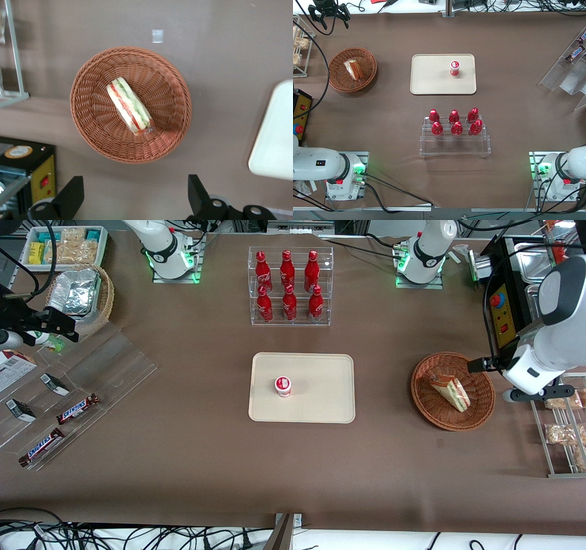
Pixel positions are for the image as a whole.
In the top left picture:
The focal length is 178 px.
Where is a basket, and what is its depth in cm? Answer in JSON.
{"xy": [91, 132], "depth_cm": 47.6}
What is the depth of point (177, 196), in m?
0.56
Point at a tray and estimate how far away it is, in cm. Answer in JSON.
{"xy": [274, 137], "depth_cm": 47.1}
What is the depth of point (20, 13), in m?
0.43
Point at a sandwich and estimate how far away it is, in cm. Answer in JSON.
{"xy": [130, 112], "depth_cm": 37.6}
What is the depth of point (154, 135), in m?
0.49
